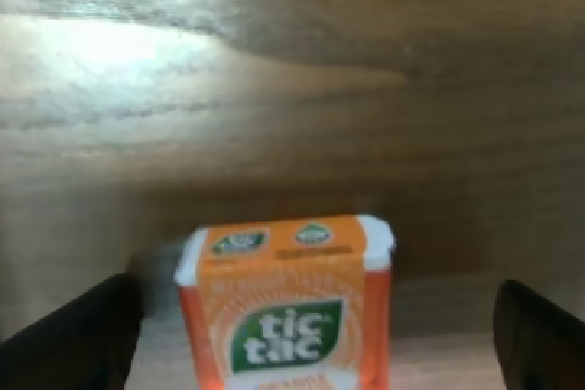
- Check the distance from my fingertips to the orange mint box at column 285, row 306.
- About 2 centimetres.
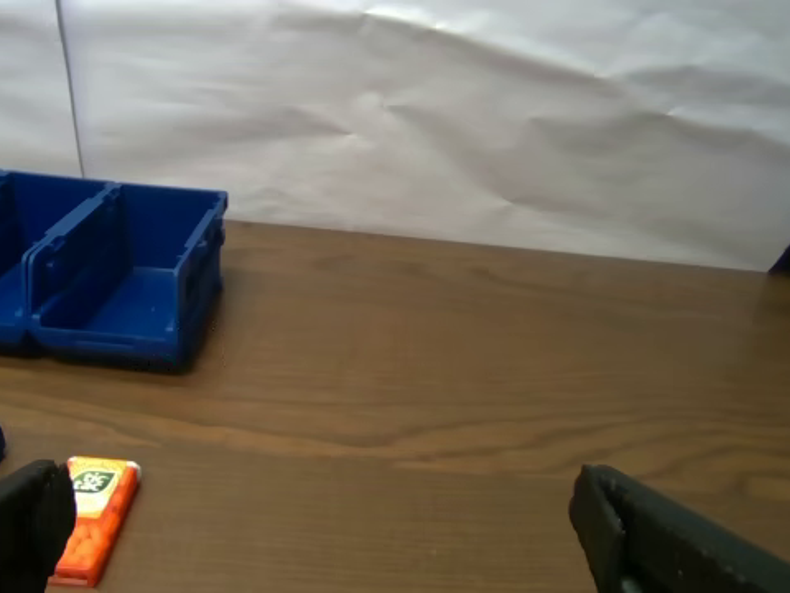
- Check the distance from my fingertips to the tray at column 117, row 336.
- About 29 centimetres.
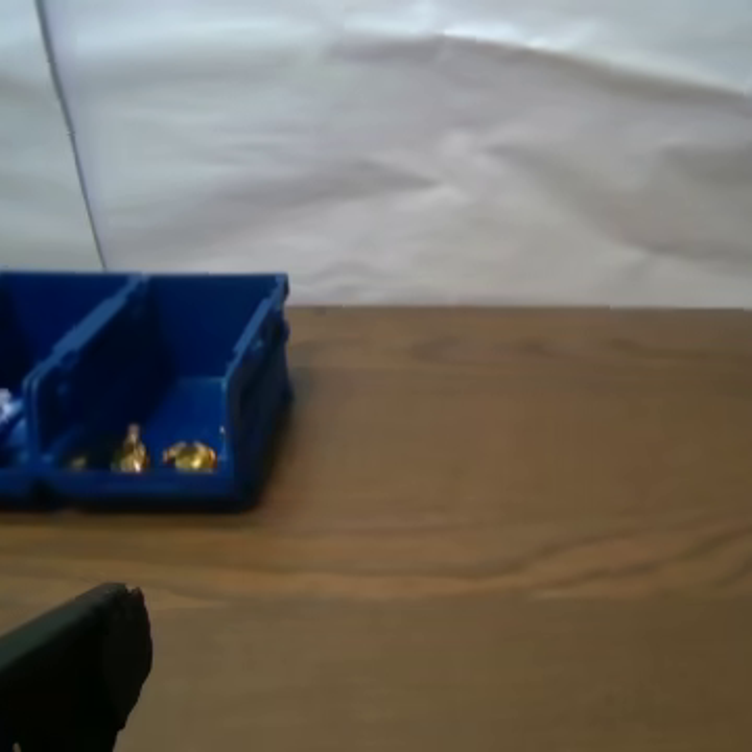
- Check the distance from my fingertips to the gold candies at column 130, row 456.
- About 37 centimetres.
